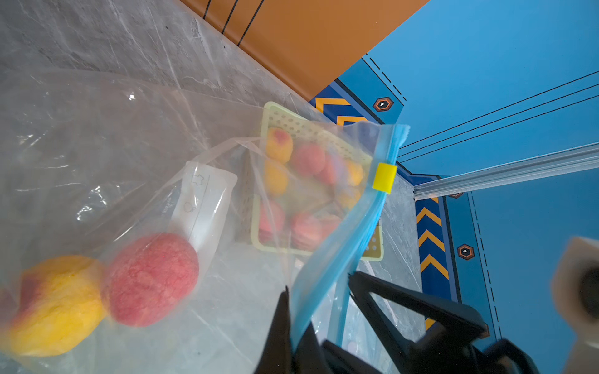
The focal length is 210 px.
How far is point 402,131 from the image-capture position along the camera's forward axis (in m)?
0.144

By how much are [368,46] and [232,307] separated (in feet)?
1.602

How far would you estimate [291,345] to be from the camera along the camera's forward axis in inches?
2.62

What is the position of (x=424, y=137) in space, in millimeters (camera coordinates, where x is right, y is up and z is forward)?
(374, 123, 596)

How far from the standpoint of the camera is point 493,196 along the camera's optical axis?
2.175 ft

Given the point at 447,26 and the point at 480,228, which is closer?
the point at 447,26

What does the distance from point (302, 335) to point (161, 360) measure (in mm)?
275

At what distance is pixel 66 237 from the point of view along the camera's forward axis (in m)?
0.218

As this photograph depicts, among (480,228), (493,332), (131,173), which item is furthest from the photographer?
(480,228)

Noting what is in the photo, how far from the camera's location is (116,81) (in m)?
0.277

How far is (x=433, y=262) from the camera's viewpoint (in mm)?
729

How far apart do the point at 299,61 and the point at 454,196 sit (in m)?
0.698

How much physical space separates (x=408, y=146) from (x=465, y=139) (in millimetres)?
139

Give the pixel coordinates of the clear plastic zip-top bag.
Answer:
(97, 146)

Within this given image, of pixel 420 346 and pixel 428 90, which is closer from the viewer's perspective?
pixel 420 346

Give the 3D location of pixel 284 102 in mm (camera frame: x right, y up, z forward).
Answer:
(-18, 169, 465)

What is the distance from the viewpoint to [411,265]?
0.650 m

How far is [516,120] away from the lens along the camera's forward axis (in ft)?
1.634
